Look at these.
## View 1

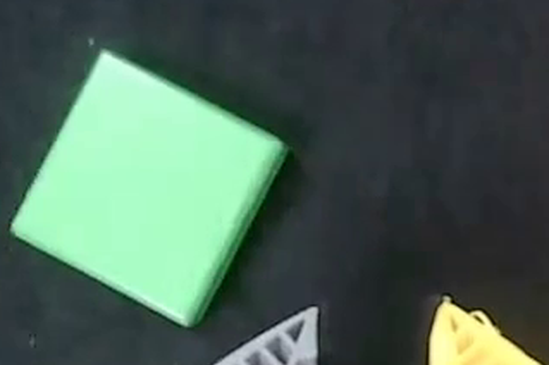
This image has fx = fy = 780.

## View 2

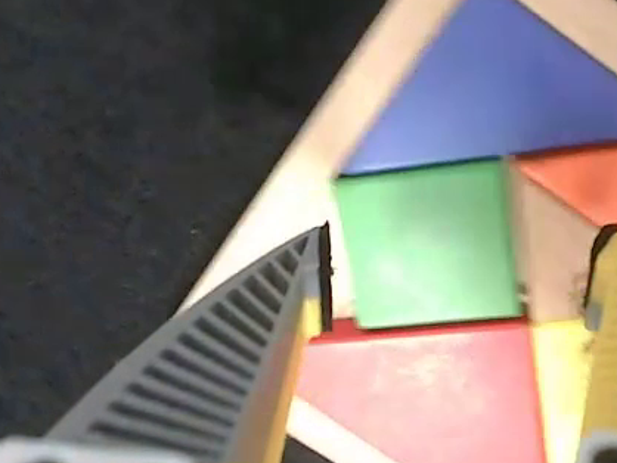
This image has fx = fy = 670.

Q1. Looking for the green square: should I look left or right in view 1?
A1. left

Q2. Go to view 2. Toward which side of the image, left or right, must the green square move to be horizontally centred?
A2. left

